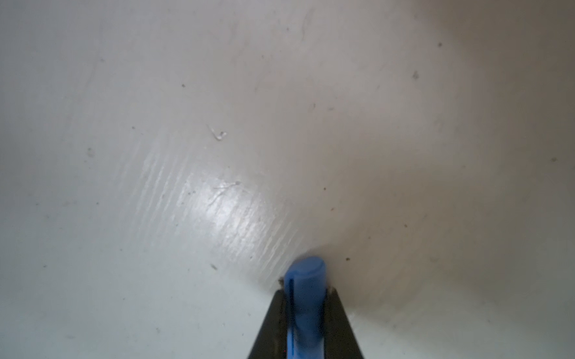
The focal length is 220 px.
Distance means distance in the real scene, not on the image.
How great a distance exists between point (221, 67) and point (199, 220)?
5.5cm

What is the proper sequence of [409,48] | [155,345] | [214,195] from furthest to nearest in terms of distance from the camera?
[155,345], [214,195], [409,48]

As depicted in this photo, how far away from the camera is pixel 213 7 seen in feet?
0.23

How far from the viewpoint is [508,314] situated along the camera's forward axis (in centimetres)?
8.8

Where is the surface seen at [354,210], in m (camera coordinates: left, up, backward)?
(-0.027, -0.011, -0.084)

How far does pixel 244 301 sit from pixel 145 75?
9.3 cm

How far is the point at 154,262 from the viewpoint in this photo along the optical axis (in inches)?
3.95

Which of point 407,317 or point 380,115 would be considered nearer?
point 380,115

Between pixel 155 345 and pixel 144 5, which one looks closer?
pixel 144 5

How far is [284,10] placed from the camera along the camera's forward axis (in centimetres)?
6.9

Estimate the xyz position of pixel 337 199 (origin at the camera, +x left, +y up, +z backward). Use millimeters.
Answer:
(-20, -7, -84)

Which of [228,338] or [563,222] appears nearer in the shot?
[563,222]

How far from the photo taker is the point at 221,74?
0.08 metres

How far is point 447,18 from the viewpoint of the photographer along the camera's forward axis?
64 mm

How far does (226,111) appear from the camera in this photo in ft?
0.26

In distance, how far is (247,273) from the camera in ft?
0.32

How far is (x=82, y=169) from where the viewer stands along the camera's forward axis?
0.09 m

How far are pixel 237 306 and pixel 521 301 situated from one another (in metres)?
0.12

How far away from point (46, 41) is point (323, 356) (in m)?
0.13

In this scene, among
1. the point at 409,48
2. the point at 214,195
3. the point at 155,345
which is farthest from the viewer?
the point at 155,345

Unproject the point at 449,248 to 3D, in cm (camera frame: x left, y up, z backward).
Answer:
(-6.6, -2.6, -8.4)

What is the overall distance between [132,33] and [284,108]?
0.05 meters

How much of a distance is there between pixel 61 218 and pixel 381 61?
0.14 m
